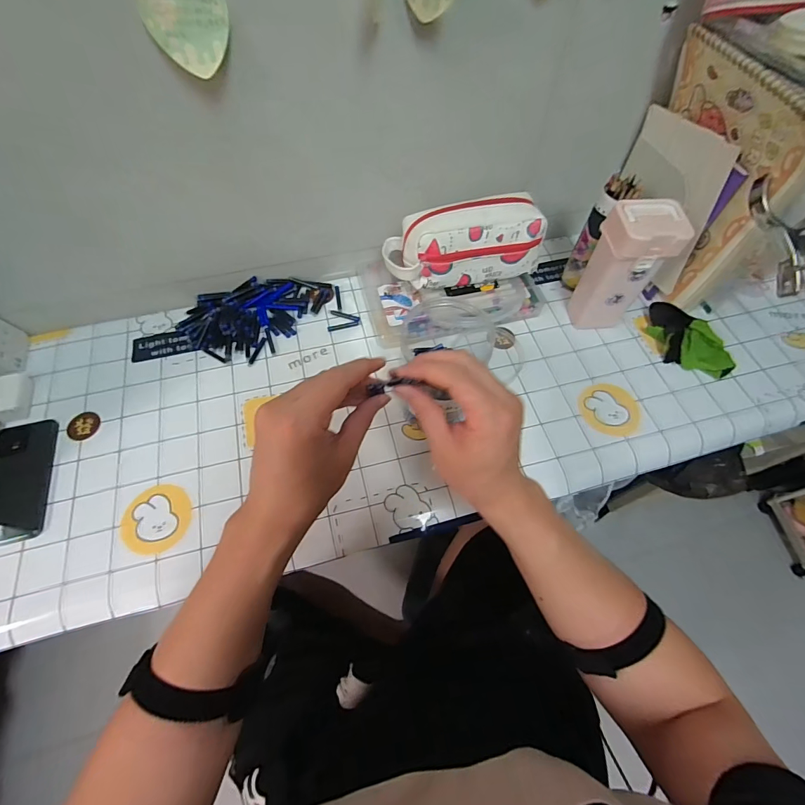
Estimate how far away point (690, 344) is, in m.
0.557
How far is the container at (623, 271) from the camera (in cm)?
53.4
